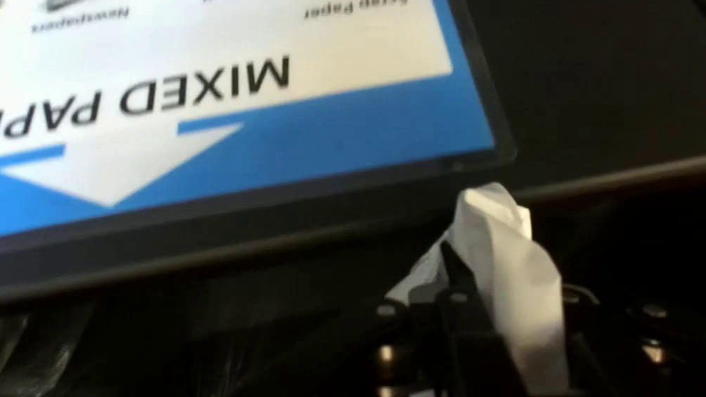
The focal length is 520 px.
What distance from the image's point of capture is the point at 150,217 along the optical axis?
0.632ft

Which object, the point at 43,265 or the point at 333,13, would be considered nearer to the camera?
the point at 43,265

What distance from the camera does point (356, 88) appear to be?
210mm

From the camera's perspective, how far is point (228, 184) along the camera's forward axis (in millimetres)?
195

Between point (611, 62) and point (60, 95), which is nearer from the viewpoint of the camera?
point (611, 62)

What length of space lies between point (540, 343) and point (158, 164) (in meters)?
0.155

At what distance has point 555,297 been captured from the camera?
0.120 meters

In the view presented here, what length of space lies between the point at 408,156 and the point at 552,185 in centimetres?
5.2

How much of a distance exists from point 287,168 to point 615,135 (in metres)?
0.120

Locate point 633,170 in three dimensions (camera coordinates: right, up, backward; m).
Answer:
(0.097, 0.010, -0.172)

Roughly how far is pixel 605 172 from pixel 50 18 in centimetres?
26.4

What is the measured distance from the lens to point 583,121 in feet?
0.606

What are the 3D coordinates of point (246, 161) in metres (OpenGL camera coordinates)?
(-0.040, 0.014, -0.199)

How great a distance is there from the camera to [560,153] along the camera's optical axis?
17.9cm

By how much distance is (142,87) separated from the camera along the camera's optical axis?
0.229 meters

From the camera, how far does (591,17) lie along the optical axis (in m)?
0.211

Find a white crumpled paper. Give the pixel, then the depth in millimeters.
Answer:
(504, 250), 130 millimeters

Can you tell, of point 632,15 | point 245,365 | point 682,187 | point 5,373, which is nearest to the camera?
point 682,187
